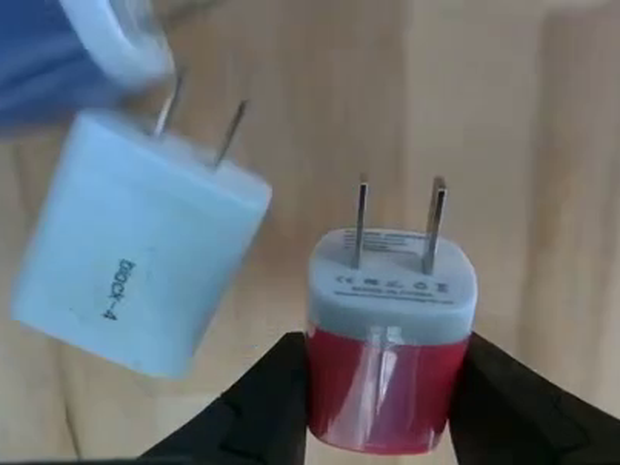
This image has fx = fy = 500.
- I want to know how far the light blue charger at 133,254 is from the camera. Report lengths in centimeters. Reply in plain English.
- That's 9.7 centimetres.
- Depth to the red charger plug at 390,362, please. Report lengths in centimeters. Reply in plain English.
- Maybe 8.3 centimetres.
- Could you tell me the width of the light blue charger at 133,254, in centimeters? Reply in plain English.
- I'd estimate 3.7 centimetres.
